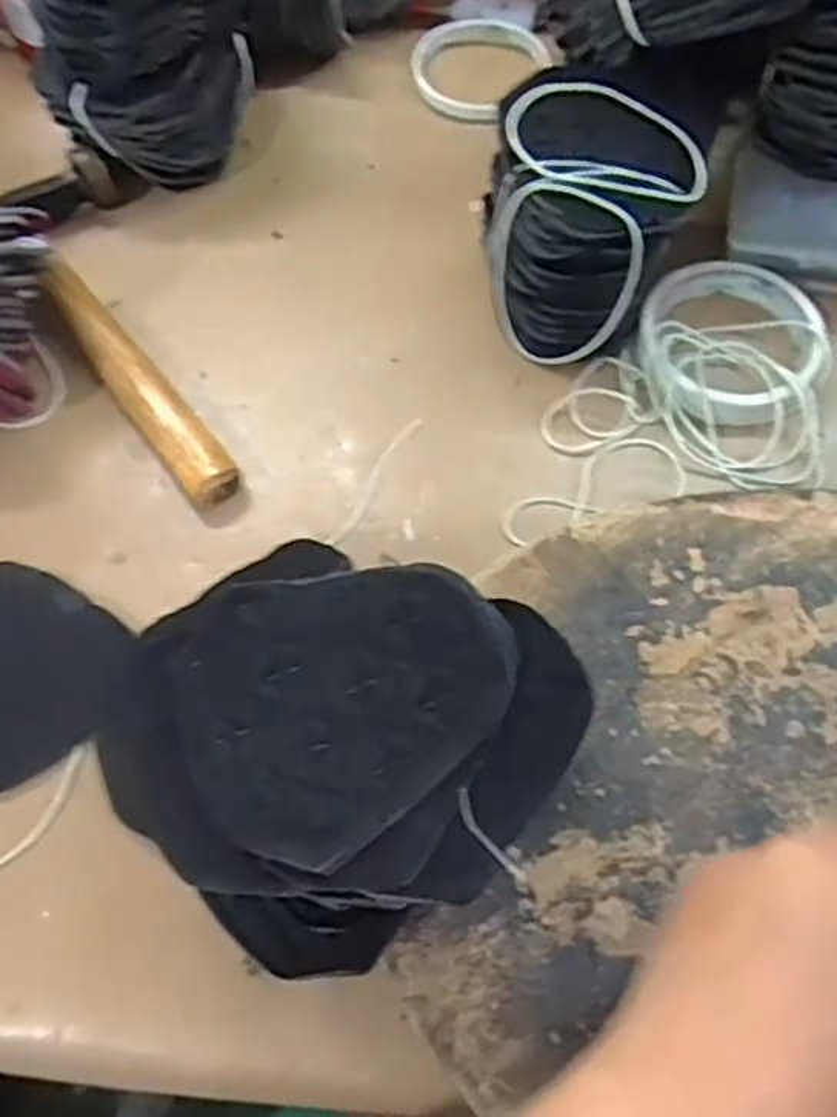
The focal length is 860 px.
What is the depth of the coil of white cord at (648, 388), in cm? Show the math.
Opposite edges: (539, 431), (824, 431)
Real size ≈ 14.2 cm
Apparent size = 824 − 539 = 285 px
Depth = focal length × real size ÷ apparent size = 860 × 14.2 ÷ 285 = 42.8 cm
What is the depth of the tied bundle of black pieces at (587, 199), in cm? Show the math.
Opposite edges: (568, 66), (568, 365)
Real size ≈ 14.7 cm
Apparent size = 365 − 66 = 299 px
Depth = focal length × real size ÷ apparent size = 860 × 14.7 ÷ 299 = 42.3 cm
